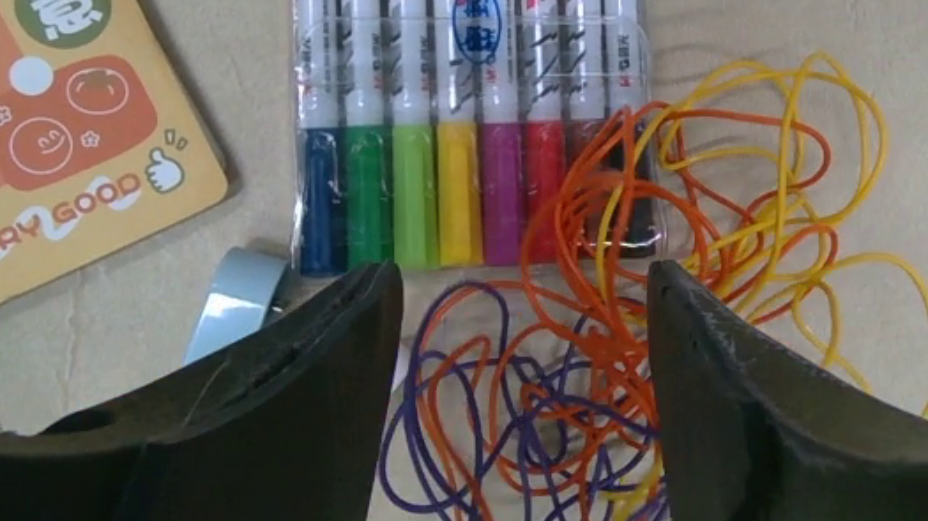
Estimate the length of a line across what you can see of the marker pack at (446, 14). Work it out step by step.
True size ≈ 9.5 cm
Opposite edges: (295, 17), (641, 12)
Size in the image = √((641 − 295)² + (17 − 12)²) = 346 px
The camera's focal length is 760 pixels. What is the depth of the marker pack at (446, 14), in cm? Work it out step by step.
Depth = focal length × true size ÷ size in the image = 760 × 9.5 ÷ 346 = 20.9 cm
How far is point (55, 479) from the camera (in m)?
0.043
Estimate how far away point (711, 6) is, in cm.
23.6
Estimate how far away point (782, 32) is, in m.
0.241
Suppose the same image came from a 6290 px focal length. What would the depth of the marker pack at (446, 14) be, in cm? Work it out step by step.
Depth = focal length × true size ÷ size in the image = 6290 × 9.5 ÷ 346 = 172.7 cm
